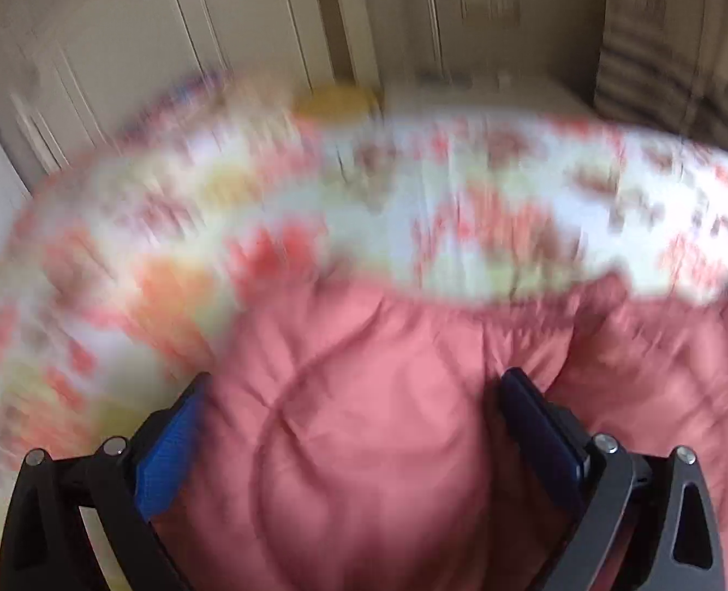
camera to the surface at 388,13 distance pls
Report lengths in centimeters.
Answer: 68.2
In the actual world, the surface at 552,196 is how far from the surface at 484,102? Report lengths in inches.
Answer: 22.2
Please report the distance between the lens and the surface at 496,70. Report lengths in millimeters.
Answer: 770
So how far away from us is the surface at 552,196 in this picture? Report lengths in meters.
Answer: 0.224
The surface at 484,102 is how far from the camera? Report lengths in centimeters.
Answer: 64.1
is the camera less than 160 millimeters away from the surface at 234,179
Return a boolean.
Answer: False
